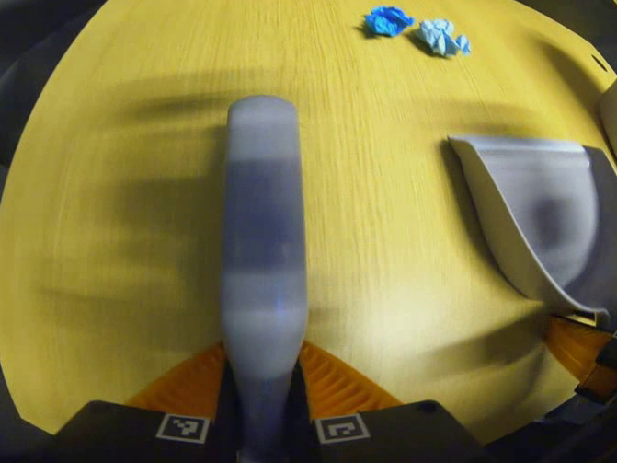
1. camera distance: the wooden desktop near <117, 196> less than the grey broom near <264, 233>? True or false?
False.
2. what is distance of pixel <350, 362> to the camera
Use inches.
Roughly 6.3 in.
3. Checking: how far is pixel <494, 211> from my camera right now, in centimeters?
Roughly 15.9 cm.
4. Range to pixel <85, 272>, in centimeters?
Roughly 15.3 cm.
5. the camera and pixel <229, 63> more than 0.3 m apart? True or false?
False.
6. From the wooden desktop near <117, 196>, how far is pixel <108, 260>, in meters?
Roughly 0.050 m.
